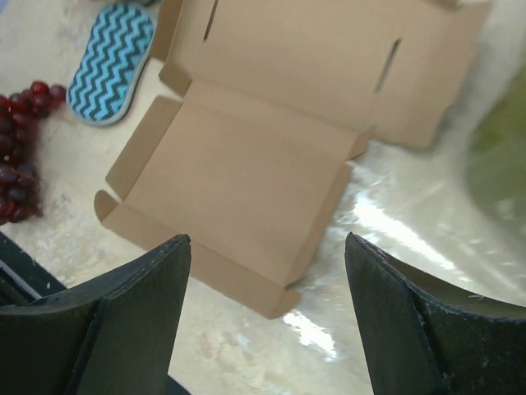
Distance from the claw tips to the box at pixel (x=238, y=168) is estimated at 19.5 cm.
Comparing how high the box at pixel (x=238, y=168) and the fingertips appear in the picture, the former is higher.
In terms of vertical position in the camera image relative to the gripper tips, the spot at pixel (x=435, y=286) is further down.
